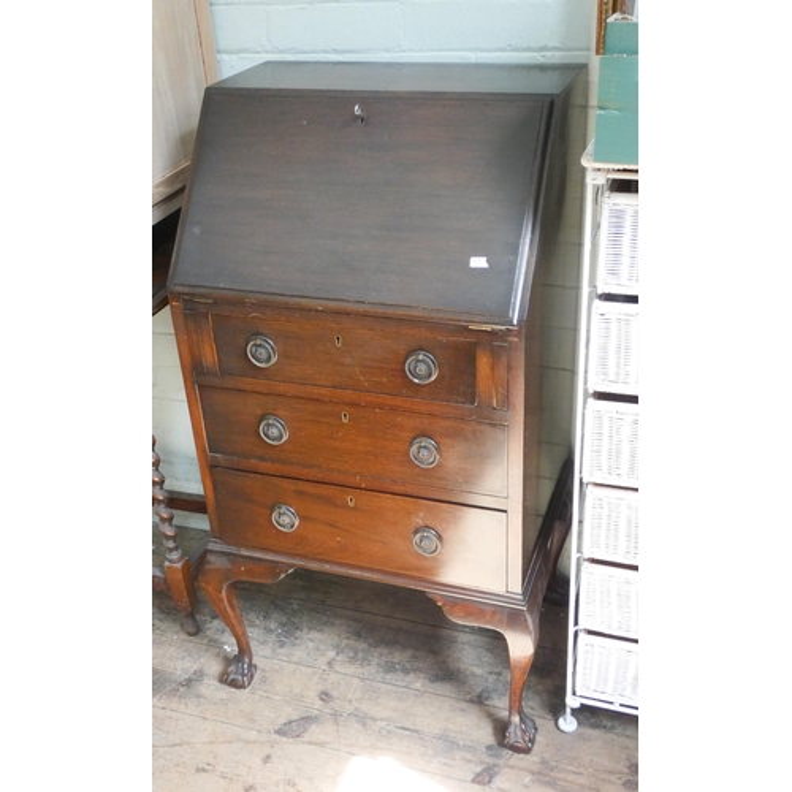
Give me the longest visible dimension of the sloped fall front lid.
0.56 m
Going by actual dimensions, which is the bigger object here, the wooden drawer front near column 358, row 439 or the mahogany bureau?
The mahogany bureau
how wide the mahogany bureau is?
0.57 m
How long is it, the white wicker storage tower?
0.91 m
